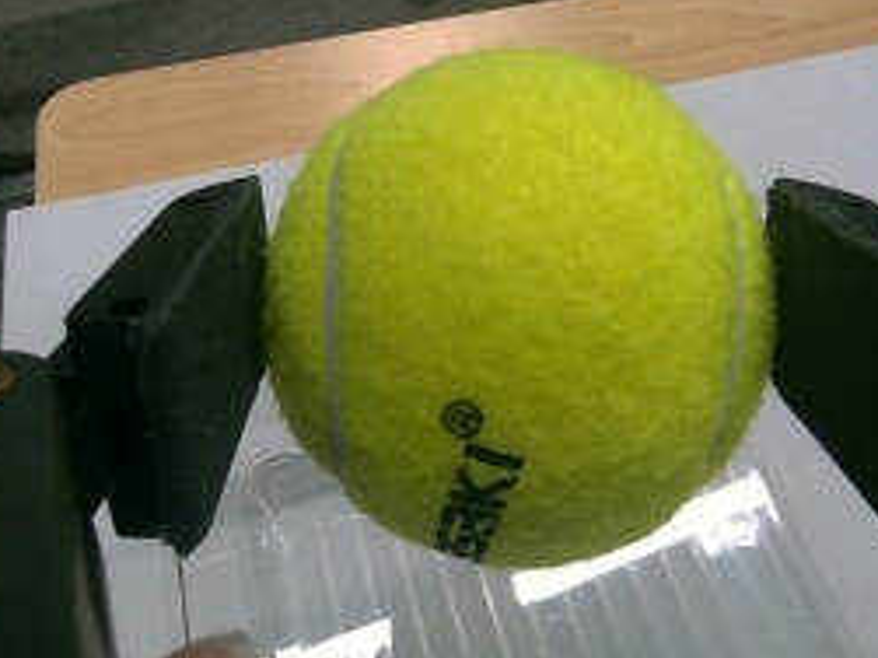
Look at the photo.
<question>Determine the physical width of the yellow felt tennis ball. Use a full sentence.</question>
<answer>The span of the yellow felt tennis ball from edge to edge is 65 millimetres.</answer>
<question>Compute the depth of the yellow felt tennis ball in camera coordinates. Use a full sentence.</question>
<answer>As far as I can tell, the yellow felt tennis ball is 83 millimetres from the camera.</answer>
